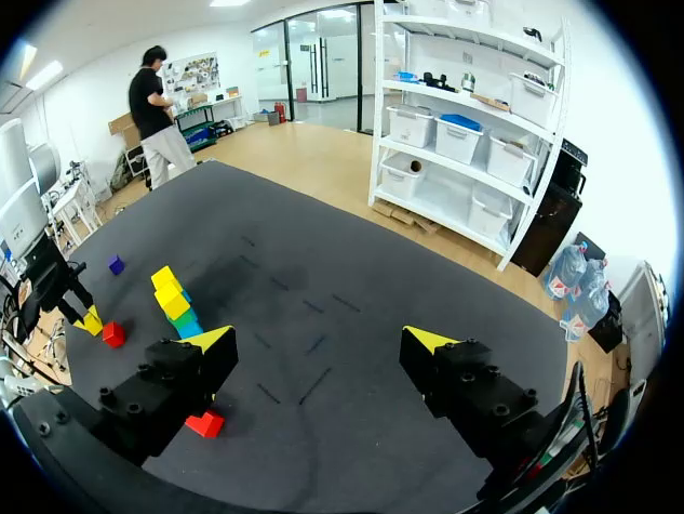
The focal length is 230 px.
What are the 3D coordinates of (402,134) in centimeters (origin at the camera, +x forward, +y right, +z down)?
(125.1, 38.9, -75.8)

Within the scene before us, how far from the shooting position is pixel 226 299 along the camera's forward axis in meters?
0.315

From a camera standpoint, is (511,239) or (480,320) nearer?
(480,320)

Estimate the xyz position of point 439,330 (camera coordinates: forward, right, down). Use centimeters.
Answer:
(29.0, 13.8, 10.3)

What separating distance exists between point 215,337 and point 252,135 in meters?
3.855

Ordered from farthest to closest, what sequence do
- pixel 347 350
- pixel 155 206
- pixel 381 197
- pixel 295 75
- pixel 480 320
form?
pixel 295 75 → pixel 381 197 → pixel 155 206 → pixel 480 320 → pixel 347 350

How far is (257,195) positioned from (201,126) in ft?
12.176

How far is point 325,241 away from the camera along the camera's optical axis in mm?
408

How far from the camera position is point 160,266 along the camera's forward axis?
0.350 meters

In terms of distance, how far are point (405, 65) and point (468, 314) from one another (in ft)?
5.922

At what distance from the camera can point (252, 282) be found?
1.117ft

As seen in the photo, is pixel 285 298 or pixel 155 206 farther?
pixel 155 206

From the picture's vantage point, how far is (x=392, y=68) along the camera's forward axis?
128.0 cm

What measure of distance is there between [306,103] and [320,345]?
13.577 ft

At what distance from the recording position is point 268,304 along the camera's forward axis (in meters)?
0.315

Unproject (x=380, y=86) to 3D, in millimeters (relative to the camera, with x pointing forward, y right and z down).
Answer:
(1103, 258, -1042)

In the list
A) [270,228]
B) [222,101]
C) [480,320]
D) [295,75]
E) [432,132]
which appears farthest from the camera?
[295,75]

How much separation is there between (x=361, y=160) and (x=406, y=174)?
1.127 meters

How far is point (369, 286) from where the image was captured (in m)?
0.344

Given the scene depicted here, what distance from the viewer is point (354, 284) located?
0.347m

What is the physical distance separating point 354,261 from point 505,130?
1.613 meters

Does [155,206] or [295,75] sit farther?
[295,75]

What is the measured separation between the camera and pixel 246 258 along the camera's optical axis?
14.79 inches
